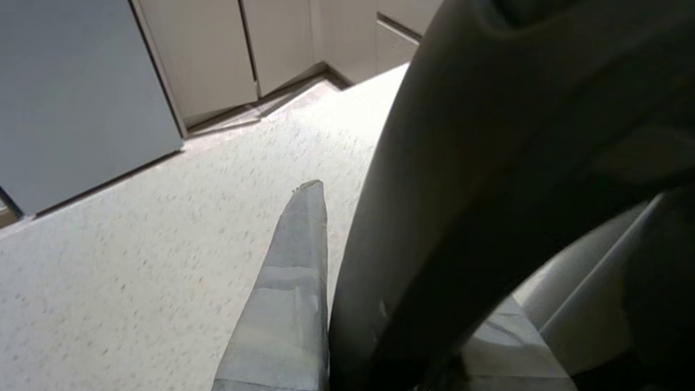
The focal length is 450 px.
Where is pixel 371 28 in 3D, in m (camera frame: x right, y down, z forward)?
(0.081, -0.576, 1.585)

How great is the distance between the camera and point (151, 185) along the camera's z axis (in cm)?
45.4

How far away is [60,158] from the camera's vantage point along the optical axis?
4.540ft

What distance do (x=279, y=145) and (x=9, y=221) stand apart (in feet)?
4.50

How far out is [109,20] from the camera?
128.9 centimetres

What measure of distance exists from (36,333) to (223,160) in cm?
23.5

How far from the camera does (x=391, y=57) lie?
1.57m

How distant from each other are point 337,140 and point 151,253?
224 millimetres

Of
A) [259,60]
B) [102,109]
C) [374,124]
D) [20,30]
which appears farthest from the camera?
[259,60]

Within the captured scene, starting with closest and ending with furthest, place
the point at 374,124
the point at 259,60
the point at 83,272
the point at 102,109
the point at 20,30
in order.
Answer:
the point at 83,272, the point at 374,124, the point at 20,30, the point at 102,109, the point at 259,60

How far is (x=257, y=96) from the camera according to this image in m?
1.79

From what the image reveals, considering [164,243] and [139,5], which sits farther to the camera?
[139,5]

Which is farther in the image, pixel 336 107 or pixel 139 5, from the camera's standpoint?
pixel 139 5

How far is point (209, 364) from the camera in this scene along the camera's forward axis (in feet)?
1.03

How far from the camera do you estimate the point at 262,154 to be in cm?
48.3

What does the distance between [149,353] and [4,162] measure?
132.3cm

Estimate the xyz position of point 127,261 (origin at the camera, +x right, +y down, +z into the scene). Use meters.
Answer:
(-0.197, 0.059, 0.385)

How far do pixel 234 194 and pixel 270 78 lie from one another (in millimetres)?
1436

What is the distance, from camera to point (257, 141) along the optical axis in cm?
49.9

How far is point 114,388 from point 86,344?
0.05 meters

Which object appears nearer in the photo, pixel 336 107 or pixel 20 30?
pixel 336 107

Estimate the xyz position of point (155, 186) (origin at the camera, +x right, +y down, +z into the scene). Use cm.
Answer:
(-19.9, -0.9, 45.3)

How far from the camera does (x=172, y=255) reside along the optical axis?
38.8 centimetres
